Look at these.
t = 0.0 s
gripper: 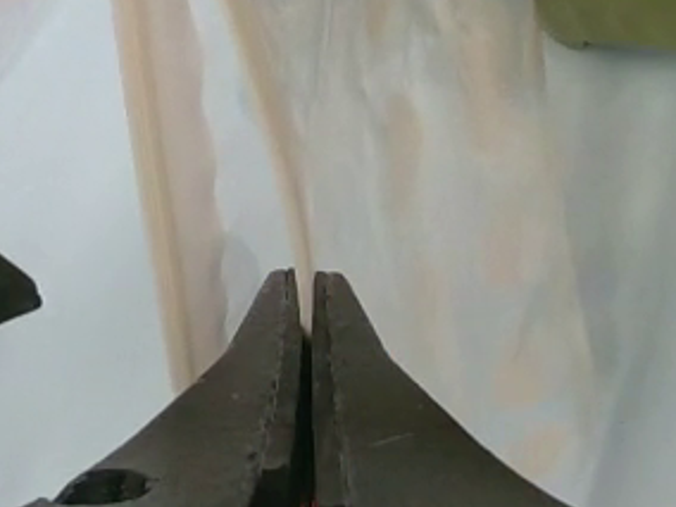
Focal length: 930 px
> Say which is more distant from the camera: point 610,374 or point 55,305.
point 55,305
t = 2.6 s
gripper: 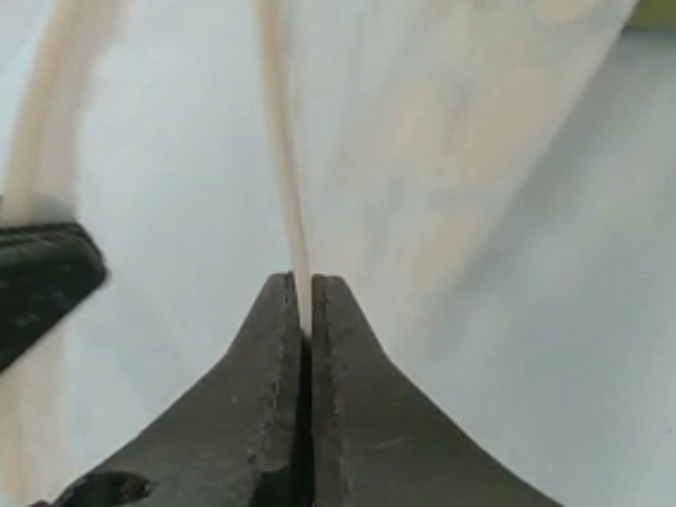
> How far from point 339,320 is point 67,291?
5.4 cm
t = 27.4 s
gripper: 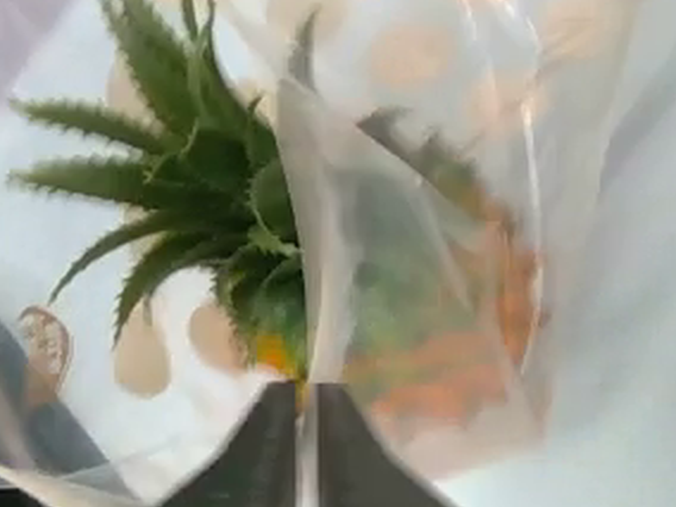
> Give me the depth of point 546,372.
40.9 cm
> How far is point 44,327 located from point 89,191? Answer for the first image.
9.7 cm
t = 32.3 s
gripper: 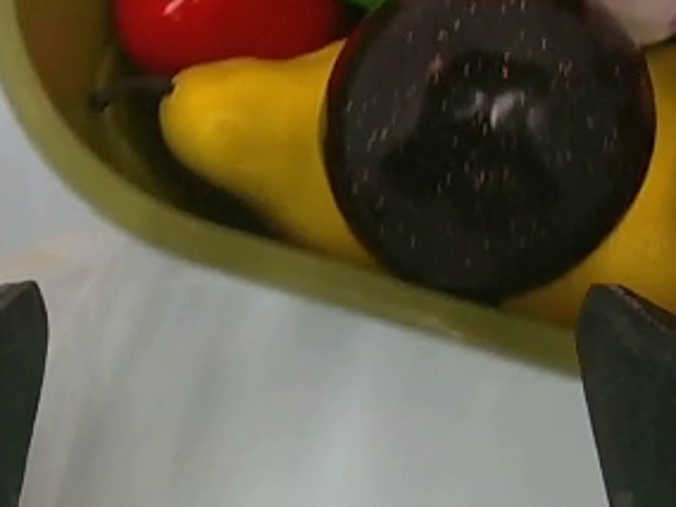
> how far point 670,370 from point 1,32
15.8 cm
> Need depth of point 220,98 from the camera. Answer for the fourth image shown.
20.7 cm
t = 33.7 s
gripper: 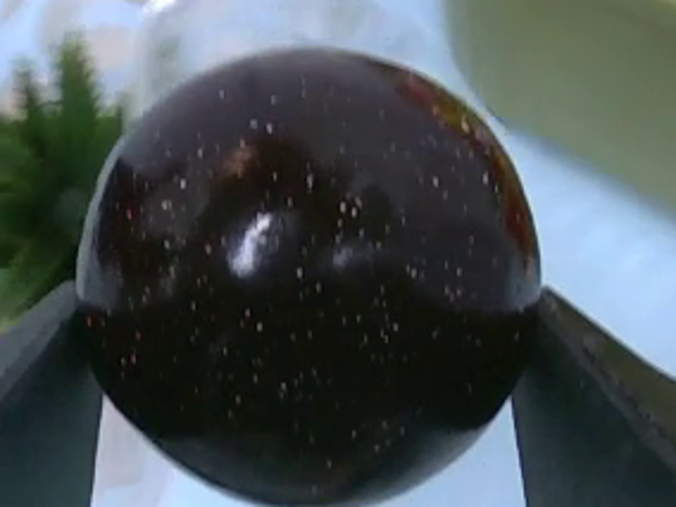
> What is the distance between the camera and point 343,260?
11.5 cm
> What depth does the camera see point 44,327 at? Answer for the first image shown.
57.8 cm
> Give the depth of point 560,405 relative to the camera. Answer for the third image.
39.9 cm
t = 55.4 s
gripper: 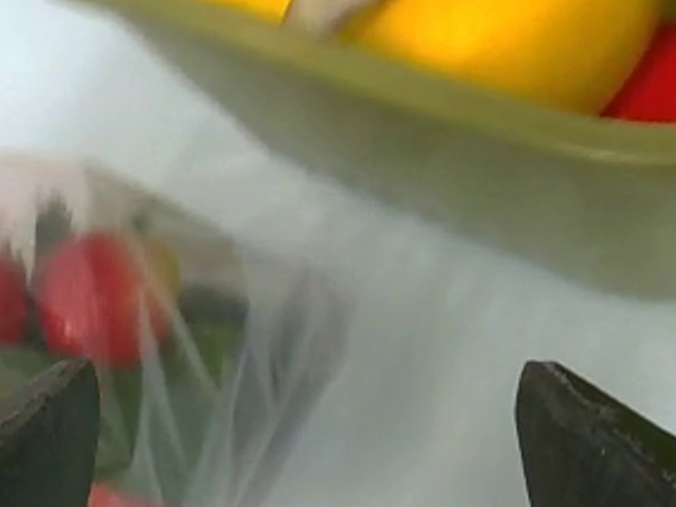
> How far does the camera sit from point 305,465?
35.5 cm
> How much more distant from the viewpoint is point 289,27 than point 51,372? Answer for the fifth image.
41.1 cm
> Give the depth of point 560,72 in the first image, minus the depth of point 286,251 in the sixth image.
9.0 cm
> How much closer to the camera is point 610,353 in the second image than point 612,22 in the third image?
7.4 cm
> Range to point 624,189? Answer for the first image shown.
43.6 cm
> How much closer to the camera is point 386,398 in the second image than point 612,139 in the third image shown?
34.2 cm
